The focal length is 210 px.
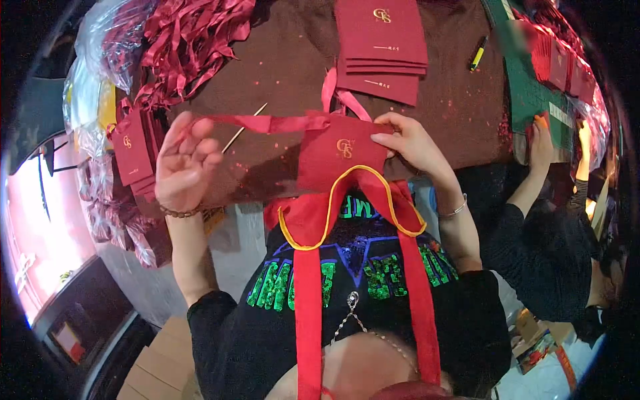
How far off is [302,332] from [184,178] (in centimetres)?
18.6

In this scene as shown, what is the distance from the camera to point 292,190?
35.7cm

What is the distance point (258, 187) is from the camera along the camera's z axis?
1.186 feet

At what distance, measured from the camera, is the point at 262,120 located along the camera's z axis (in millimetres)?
211

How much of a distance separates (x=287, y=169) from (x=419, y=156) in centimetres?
21.5

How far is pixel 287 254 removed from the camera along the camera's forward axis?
204 mm

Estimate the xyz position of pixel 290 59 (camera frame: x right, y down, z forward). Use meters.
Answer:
(-0.052, -0.245, 0.287)

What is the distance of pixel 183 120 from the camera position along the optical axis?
138 mm

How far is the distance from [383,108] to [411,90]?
0.06 meters

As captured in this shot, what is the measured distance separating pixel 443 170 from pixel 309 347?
0.28 meters

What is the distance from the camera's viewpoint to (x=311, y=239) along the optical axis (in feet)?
0.69

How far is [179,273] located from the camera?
0.867 ft

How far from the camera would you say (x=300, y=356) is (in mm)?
136

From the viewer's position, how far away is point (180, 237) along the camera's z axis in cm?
24.7

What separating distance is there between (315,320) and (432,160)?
253mm

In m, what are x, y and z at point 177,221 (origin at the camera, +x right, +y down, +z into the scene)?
(-0.202, 0.027, 0.237)

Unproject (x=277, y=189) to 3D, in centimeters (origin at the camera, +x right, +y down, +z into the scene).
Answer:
(-7.7, -2.4, 35.9)
